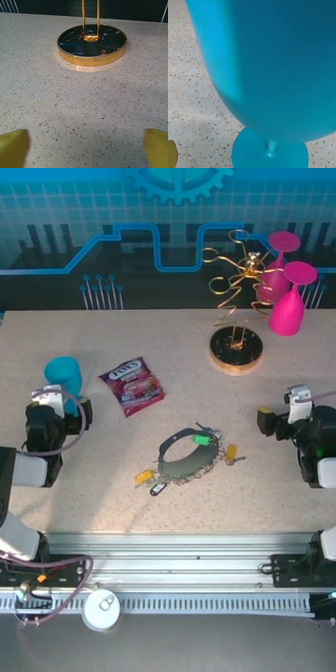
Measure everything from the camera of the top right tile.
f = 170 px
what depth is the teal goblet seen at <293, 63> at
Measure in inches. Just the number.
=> 1.6
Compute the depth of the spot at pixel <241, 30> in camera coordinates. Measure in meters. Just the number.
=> 0.038
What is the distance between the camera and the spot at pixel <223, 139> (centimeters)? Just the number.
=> 17.6
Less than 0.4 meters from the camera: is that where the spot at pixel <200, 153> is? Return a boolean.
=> True
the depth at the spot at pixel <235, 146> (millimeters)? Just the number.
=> 168
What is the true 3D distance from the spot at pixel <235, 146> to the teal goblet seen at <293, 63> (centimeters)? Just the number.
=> 14.7
